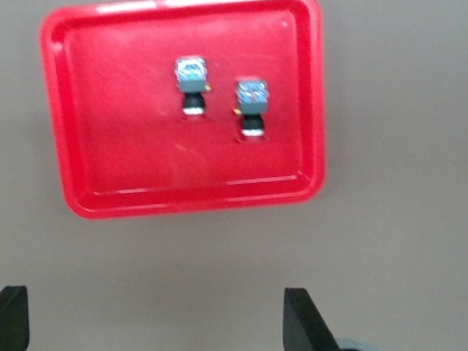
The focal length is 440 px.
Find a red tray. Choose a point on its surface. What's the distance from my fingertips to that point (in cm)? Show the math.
Where the fingertips would meet: pixel (157, 297), depth ≈ 16.4 cm
Red tray: pixel (134, 158), depth ≈ 57.1 cm
Forward = object depth − fingertip depth = 57.1 − 16.4 = 40.7 cm
Right of the fingertips ≈ -5.5 cm
Down from the fingertips ≈ -2.8 cm
Straight-line distance = √(forward² + right² + down²) = √(40.7² + (-5.5)² + (-2.8)²) = 41.2 cm
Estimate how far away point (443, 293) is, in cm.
61.4
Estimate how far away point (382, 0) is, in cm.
53.0
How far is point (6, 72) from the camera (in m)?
0.547
